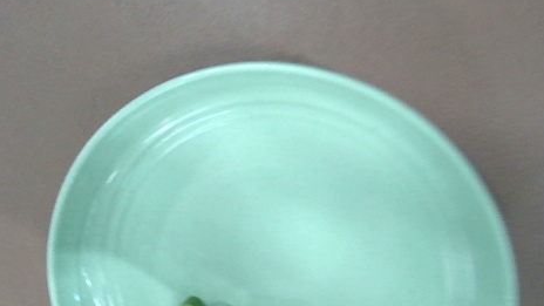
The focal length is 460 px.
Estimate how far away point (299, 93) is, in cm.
17.7
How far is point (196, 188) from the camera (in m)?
0.205
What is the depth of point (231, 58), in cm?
19.2
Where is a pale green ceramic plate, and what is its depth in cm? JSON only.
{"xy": [269, 189], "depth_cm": 20.1}
